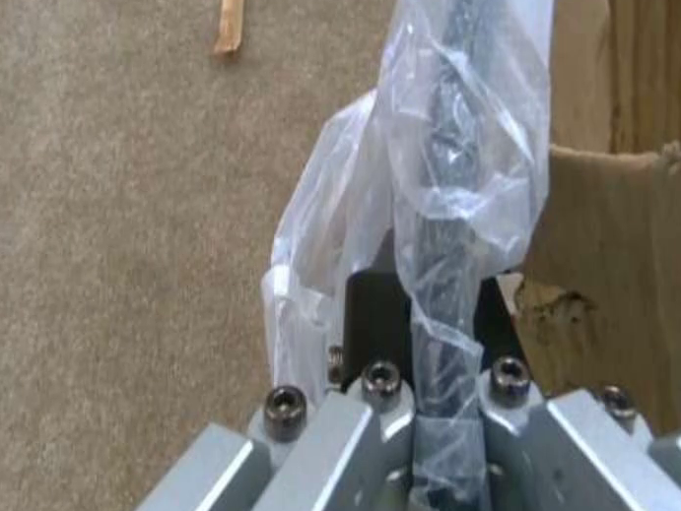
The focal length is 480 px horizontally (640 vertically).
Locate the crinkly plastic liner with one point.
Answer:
[458, 154]

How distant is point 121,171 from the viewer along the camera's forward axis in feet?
1.350

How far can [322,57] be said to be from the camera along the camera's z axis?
466 mm

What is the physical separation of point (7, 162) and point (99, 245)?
3.85 inches

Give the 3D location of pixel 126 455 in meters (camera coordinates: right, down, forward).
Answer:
(-0.149, 0.105, 0.343)

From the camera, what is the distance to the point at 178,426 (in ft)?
1.151

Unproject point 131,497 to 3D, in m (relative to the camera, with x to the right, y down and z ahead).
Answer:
(-0.143, 0.125, 0.335)

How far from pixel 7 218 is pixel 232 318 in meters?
0.188

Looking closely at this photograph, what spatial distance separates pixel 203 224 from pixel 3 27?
9.41 inches

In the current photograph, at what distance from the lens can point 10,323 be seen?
36.5 centimetres

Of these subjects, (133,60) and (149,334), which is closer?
(149,334)

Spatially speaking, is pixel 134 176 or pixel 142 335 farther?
pixel 134 176

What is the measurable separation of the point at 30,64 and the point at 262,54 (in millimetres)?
202

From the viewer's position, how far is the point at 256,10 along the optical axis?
478 mm

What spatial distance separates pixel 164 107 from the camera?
43.4 cm

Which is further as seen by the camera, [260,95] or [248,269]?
[260,95]

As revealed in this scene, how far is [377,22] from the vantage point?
48.5 cm

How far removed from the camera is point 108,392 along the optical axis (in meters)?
0.355
